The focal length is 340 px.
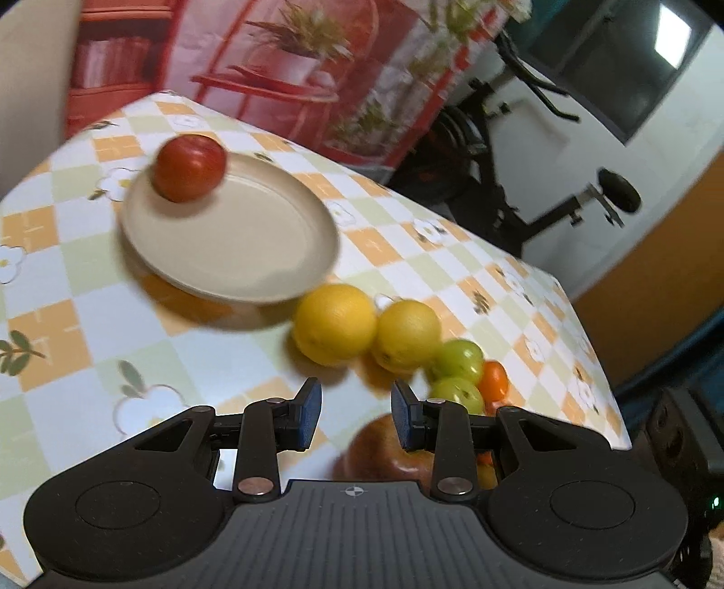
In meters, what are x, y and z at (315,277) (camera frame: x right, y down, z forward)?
(-0.033, -0.024, 0.275)

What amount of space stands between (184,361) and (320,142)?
0.975 metres

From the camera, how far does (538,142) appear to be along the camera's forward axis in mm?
1259

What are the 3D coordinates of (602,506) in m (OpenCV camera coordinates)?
(0.048, 0.039, 0.044)

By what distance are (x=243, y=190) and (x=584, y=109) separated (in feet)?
5.074

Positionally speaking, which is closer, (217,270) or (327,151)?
(217,270)

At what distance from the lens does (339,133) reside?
100.9 cm

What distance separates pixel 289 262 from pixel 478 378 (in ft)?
0.629

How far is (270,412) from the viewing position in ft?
0.311

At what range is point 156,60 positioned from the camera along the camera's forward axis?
452 millimetres

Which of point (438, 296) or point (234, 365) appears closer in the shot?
point (234, 365)

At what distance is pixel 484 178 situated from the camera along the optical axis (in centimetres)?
123.9

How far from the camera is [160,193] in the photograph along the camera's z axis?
0.830ft

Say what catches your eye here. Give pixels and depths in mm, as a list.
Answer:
- plate (253, 253): 276 mm
- dark apple (383, 453): 149 mm

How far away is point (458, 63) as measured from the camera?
0.978 metres

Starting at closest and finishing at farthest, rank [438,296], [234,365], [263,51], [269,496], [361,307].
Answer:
[269,496]
[234,365]
[361,307]
[438,296]
[263,51]

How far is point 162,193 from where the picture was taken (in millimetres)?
253

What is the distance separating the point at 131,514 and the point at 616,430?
64.4 cm
